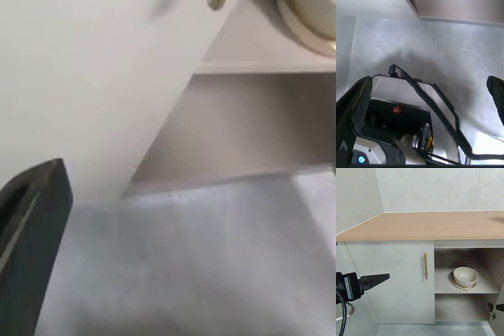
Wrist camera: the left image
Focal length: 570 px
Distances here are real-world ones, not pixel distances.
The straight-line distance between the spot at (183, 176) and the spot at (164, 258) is 0.16 meters.
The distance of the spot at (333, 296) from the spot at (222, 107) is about 0.38 meters.
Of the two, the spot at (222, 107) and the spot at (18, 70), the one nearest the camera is the spot at (18, 70).
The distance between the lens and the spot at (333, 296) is 0.95 meters.
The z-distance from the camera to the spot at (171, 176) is 0.81 meters.
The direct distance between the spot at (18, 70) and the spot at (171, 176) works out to 0.39 meters.
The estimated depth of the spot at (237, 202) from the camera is 0.97 meters.
